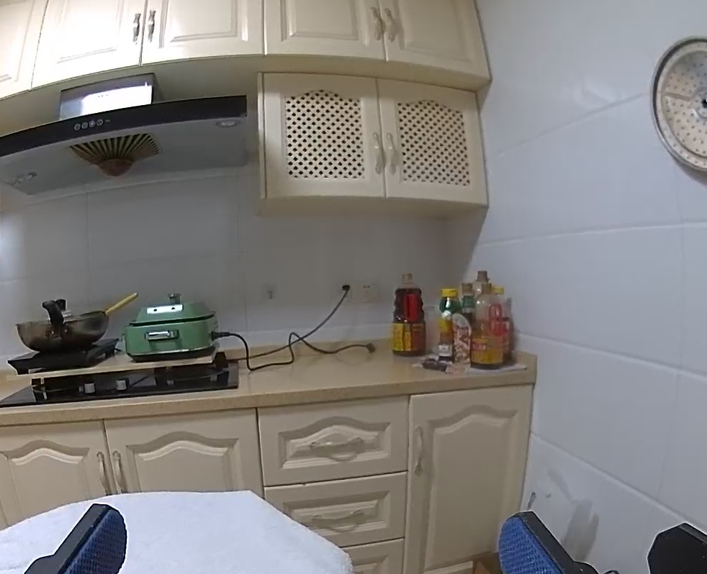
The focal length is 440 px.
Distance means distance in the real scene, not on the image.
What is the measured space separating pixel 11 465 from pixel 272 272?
115.7cm

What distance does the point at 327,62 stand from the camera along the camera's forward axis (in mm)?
1379

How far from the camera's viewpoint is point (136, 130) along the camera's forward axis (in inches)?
45.79

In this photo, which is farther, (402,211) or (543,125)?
(402,211)

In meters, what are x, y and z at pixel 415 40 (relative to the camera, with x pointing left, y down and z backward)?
(-0.231, -0.874, -1.401)

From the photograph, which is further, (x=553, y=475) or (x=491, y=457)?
(x=491, y=457)

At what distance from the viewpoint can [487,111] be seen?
145.3 centimetres

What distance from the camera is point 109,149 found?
128.5 centimetres

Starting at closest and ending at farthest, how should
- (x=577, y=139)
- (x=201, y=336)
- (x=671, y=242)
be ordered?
(x=671, y=242), (x=577, y=139), (x=201, y=336)

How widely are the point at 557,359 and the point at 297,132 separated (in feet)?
3.42

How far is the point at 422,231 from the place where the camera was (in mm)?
1861

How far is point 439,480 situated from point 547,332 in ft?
1.82

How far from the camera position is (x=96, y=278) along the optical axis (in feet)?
5.14

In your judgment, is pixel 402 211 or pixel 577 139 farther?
pixel 402 211

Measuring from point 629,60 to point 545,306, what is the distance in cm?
72.8

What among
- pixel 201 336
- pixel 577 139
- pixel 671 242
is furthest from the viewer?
pixel 201 336

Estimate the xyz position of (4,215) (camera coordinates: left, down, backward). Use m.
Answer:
(1.425, -0.390, -1.466)

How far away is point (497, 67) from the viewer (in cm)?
134.7

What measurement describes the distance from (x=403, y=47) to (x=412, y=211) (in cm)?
63.8

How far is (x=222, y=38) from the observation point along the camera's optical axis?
1254mm

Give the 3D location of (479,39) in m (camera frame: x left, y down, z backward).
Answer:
(-0.477, -0.948, -1.460)

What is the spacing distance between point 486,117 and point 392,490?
127.8 centimetres

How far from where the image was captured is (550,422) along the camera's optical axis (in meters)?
1.16
